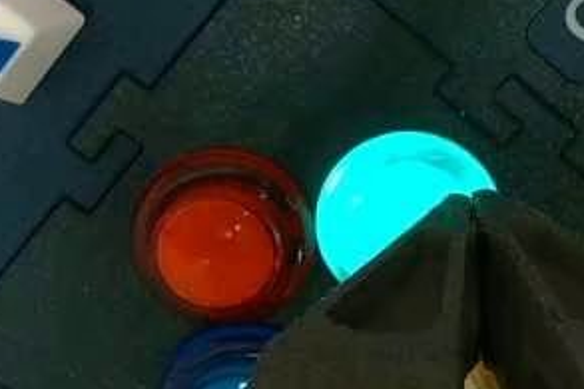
Measure the width of the red button from the image. Roughly is fine.
3 cm
